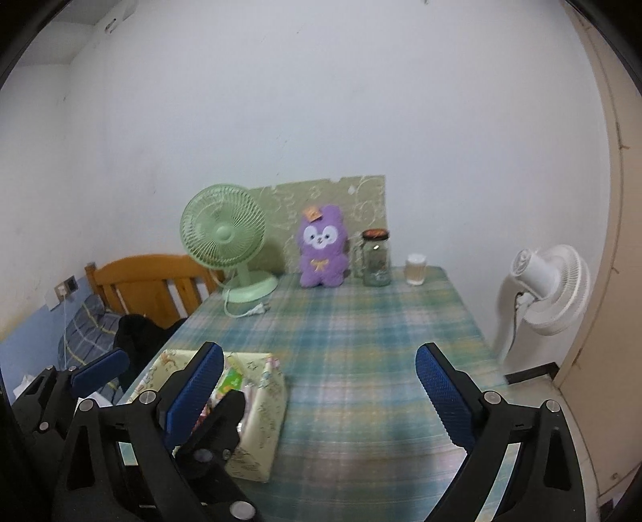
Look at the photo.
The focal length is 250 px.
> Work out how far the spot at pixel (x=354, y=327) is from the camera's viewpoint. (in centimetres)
50.3 cm.
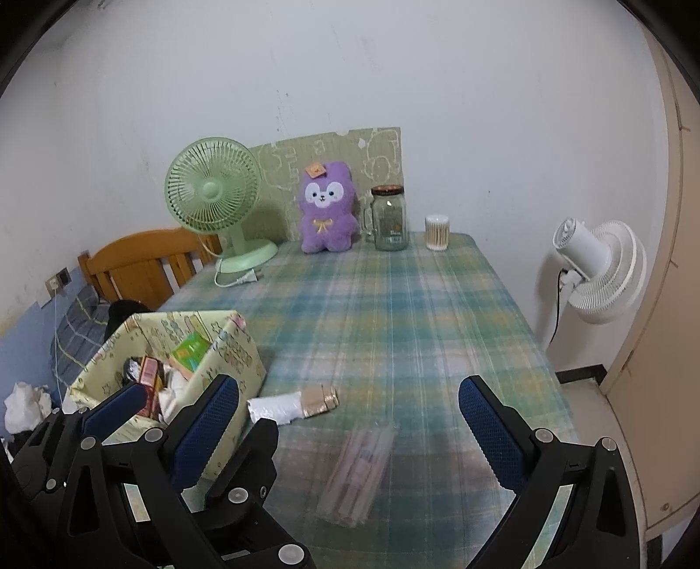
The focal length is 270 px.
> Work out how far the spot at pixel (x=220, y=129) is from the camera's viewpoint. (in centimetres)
56.8 cm.
